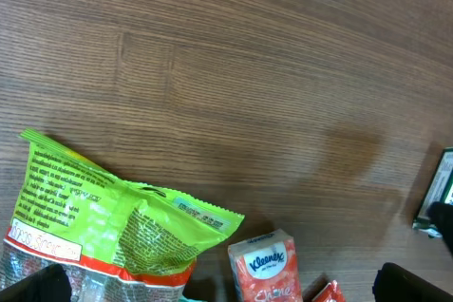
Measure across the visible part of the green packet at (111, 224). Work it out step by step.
True size ≈ 5.7 cm
Edges: (93, 270), (129, 181)
Apparent size = √((129 − 93)² + (270 − 181)²) = 96 px
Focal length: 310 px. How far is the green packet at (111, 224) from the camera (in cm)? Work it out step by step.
Distance from the camera = focal length × true size ÷ apparent size = 310 × 5.7 ÷ 96 = 18.4 cm
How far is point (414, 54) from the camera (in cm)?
32.0
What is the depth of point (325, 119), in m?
0.286
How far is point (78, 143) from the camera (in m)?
0.211
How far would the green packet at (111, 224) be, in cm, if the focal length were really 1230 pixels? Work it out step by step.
Distance from the camera = focal length × true size ÷ apparent size = 1230 × 5.7 ÷ 96 = 73.0 cm
